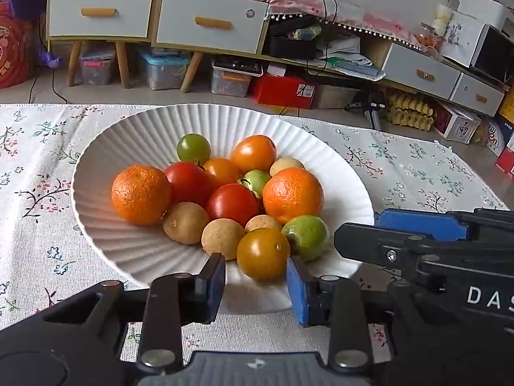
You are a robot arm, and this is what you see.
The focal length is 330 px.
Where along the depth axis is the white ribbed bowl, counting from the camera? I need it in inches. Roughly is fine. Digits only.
10
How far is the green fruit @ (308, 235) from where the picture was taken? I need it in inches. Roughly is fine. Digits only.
7
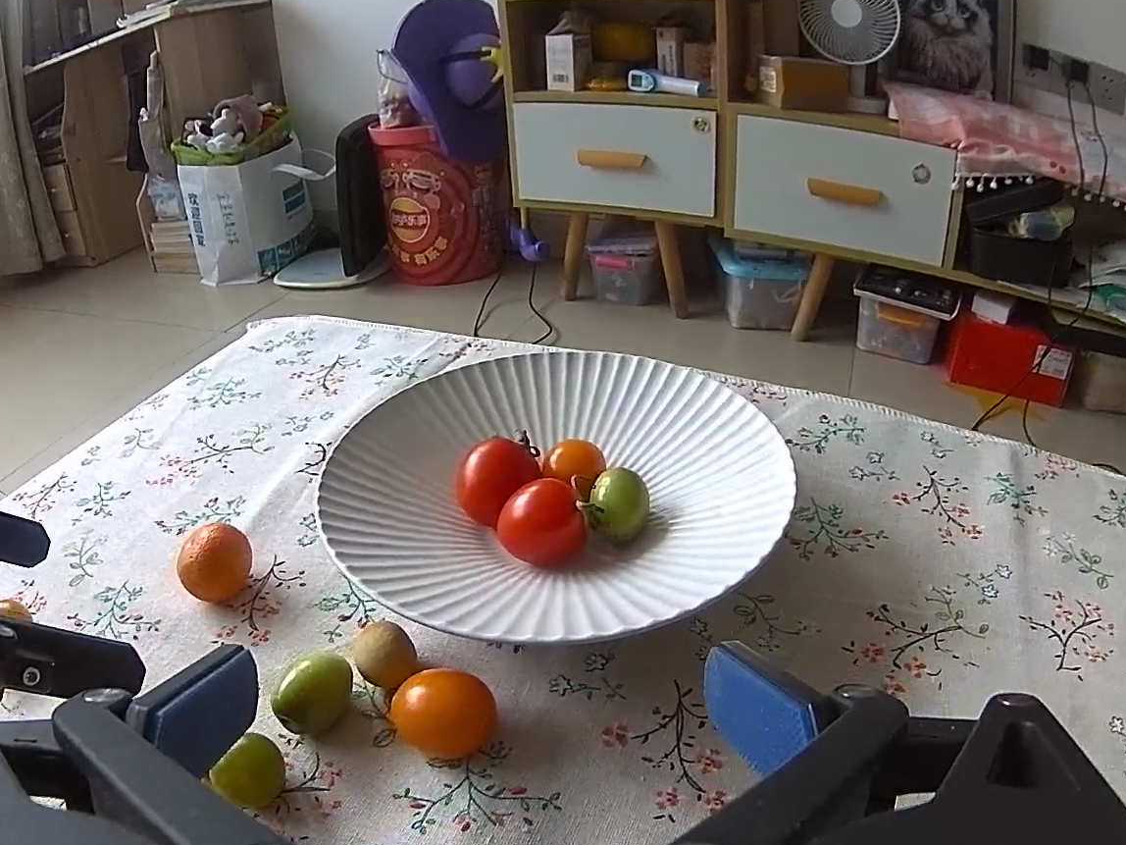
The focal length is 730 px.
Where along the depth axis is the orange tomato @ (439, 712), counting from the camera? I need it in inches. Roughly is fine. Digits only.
9
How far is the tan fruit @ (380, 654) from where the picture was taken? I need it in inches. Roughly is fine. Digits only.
10
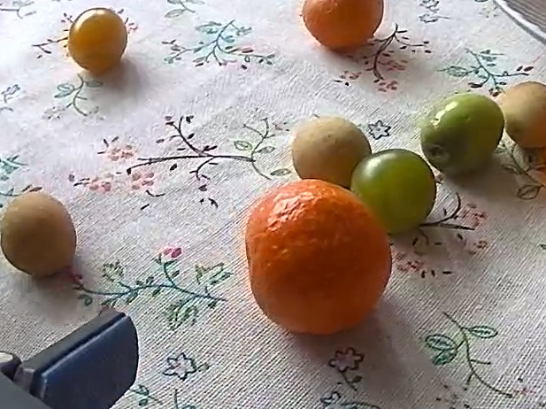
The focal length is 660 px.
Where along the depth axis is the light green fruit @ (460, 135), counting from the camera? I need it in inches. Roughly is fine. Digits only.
9
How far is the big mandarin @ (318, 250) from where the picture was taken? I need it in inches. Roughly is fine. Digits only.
6
